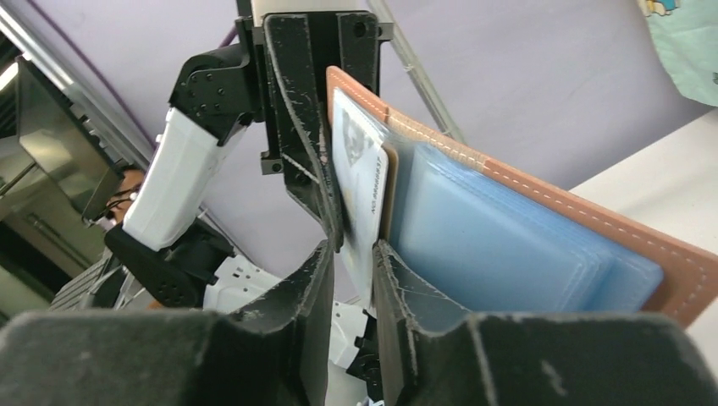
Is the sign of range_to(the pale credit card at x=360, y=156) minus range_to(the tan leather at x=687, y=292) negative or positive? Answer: positive
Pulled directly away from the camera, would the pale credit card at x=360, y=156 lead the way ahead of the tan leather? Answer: yes
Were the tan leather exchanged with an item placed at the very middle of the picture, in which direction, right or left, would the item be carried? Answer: right
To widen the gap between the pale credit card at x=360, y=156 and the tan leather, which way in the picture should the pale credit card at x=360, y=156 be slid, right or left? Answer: left
